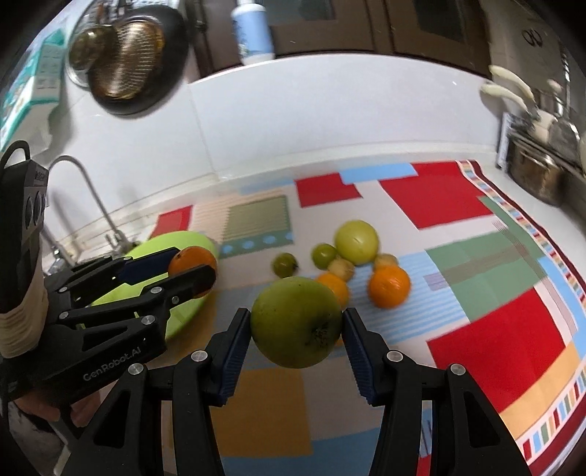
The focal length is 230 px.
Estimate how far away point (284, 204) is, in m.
0.374
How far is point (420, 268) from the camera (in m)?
0.229
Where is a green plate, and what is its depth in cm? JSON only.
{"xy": [182, 313], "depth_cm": 21.7}
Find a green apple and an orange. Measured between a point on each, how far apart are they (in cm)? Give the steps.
Green apple: at (296, 316), depth ≈ 9.6 cm
Orange: at (389, 286), depth ≈ 18.5 cm
Offset in the image plane ≈ 8.2 cm
Depth offset = 18.5 - 9.6 = 8.9 cm
Total distance = √(offset in the image plane² + depth offset²) = √(8.2² + 8.9²) = 12.1 cm
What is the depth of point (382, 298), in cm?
18.7
